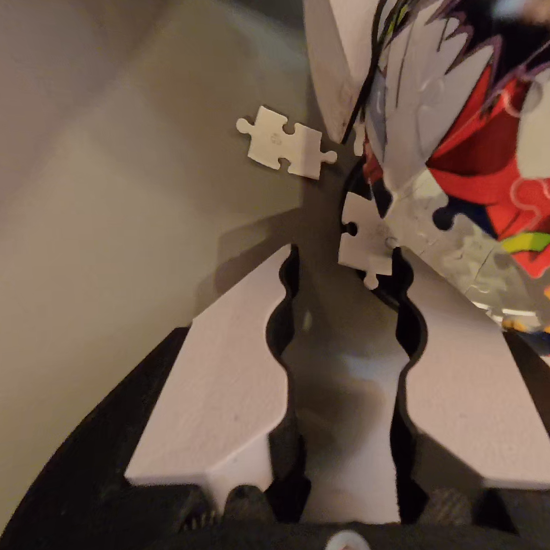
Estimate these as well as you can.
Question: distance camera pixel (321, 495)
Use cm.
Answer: Pixel (321, 495) sits about 13.2 cm away.

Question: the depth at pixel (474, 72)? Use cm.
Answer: The depth is 6.8 cm.

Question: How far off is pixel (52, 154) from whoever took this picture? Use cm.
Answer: It's roughly 15.2 cm from the lens.

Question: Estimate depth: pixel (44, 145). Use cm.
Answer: About 15.2 cm from the camera.

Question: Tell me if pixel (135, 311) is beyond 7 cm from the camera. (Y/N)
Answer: Y.

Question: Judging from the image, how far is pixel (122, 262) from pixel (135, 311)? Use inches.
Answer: Somewhere around 0.7 in.

